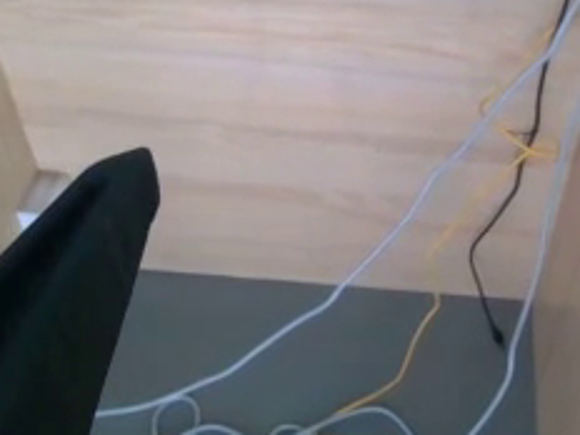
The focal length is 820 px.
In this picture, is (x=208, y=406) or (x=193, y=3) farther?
(x=208, y=406)

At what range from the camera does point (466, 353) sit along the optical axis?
3.854 ft

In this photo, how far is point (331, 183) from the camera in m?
1.13

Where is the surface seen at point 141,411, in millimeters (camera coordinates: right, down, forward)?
(-193, 261, 1169)

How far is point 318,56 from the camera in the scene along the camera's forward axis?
0.98 m

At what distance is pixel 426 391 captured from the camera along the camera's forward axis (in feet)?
3.76

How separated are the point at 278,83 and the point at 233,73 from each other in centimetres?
5.5

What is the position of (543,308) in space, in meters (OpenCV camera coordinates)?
(0.354, 0.127, 1.120)

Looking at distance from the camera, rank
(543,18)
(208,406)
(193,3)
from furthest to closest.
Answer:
(208,406)
(193,3)
(543,18)

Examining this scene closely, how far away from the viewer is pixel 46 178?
1199 millimetres

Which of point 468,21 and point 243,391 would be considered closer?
point 468,21

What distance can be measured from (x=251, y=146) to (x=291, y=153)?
53mm

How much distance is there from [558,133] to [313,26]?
326 mm

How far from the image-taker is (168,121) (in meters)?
1.10

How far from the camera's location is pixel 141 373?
3.949 feet

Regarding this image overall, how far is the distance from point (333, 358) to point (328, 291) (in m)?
0.11

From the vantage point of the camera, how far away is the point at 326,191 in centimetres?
114.2

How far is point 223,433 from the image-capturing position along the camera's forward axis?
44.67 inches

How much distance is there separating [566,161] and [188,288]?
0.59 m

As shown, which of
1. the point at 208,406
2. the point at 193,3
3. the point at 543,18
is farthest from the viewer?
the point at 208,406

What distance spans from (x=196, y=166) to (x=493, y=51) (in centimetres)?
43.6

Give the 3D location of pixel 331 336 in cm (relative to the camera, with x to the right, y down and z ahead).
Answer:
(6.5, 17.2, 121.3)
